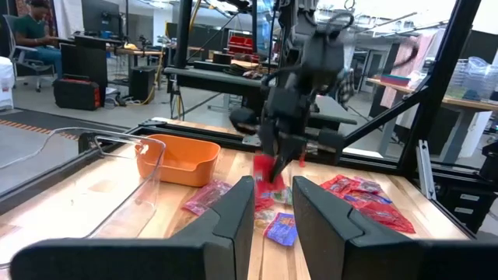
To line the gripper up with the pink packet at pixel (213, 190), it should move 3 inches to the left and 7 inches down.
From where the picture was taken, the pink packet at pixel (213, 190) is about 18 inches away.
